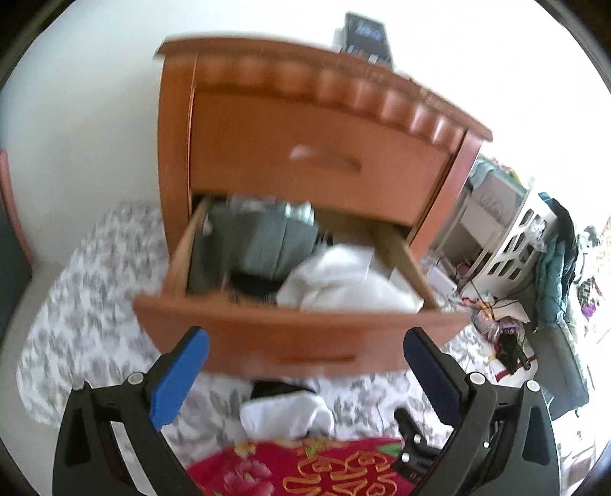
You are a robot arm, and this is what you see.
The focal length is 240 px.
- depth of the open drawer seen at (298, 327)
Reply in plain English.
- The open drawer seen at (298, 327) has a depth from the camera of 196 mm.
- depth of the point at (462, 379)
Reply in plain English.
- The point at (462, 379) has a depth from the camera of 61 mm.
- depth of the point at (205, 164)
Reply in plain English.
- The point at (205, 164) has a depth from the camera of 277 mm.
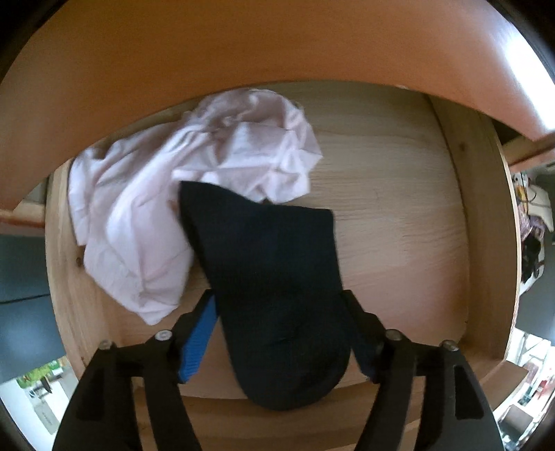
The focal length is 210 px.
- depth of the point at (396, 373)
Reply in plain English.
- The point at (396, 373) has a depth from the camera of 47 mm.
- depth of the point at (351, 217)
Reply in plain English.
- The point at (351, 217) has a depth from the camera of 170 mm.
- depth of the point at (342, 183)
Reply in plain English.
- The point at (342, 183) has a depth from the camera of 171 mm.
